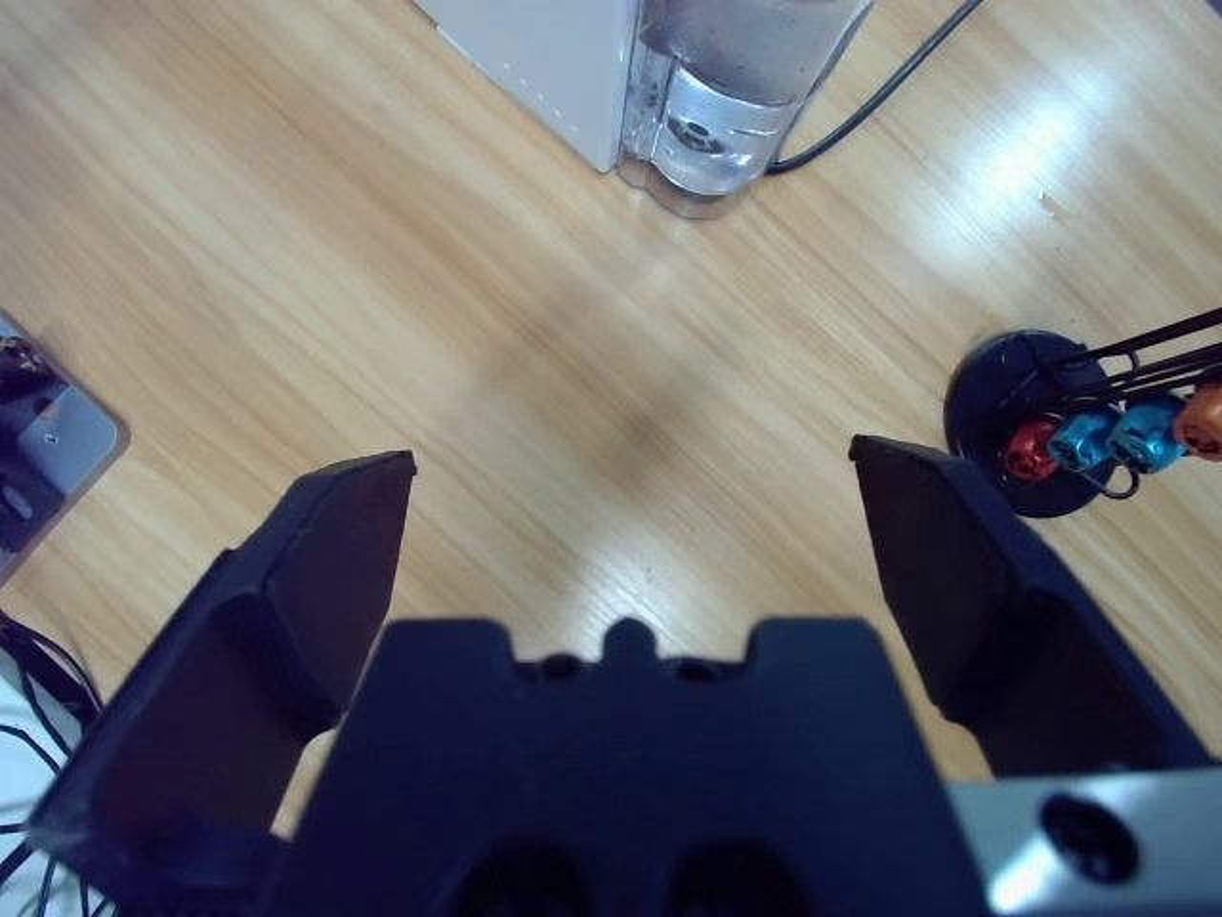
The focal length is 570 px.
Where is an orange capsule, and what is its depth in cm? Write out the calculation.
Position in the image: (1198, 425)
Endpoints: (1198, 388), (1198, 455)
Apparent span = 455 - 388 = 67 px
Actual span ≈ 2.6 cm
Depth = focal length · actual span / apparent span = 570 · 2.6 / 67 = 22.1 cm
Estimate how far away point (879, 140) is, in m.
0.34
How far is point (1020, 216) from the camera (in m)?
0.35
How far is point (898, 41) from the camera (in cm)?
34.5
